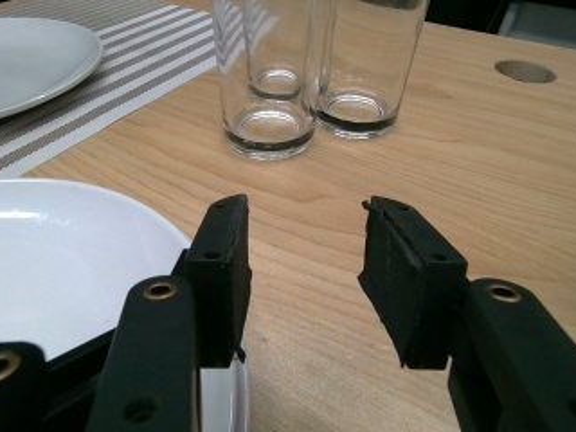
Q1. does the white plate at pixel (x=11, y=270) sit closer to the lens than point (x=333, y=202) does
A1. Yes.

